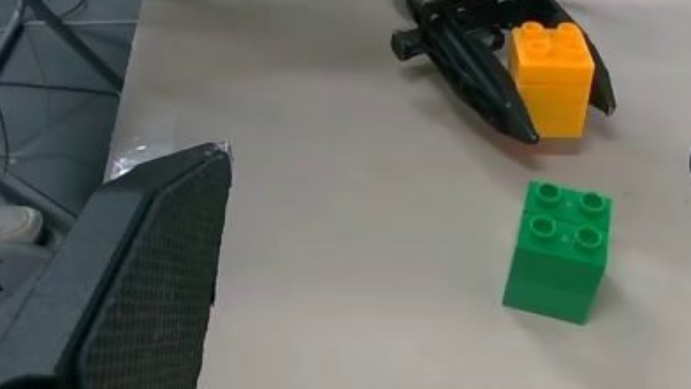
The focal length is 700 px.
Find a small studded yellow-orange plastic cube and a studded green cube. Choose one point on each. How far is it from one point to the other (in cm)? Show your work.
Small studded yellow-orange plastic cube: at (552, 67), depth ≈ 29.0 cm
Studded green cube: at (560, 256), depth ≈ 22.9 cm
Gap across the image ≈ 6.5 cm
Depth gap = 29.0 - 22.9 = 6.1 cm
Total distance = √(gap across the image² + depth gap²) = √(6.5² + 6.1²) = 8.9 cm
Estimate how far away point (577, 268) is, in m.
0.230
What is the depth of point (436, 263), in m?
0.268
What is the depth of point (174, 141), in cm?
31.2
